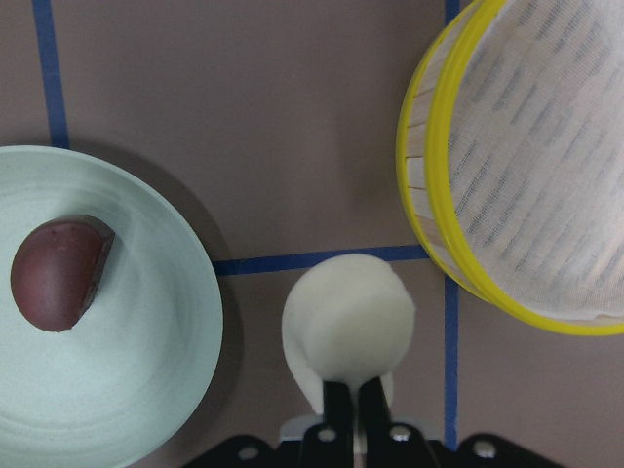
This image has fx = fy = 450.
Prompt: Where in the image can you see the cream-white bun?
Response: column 350, row 322

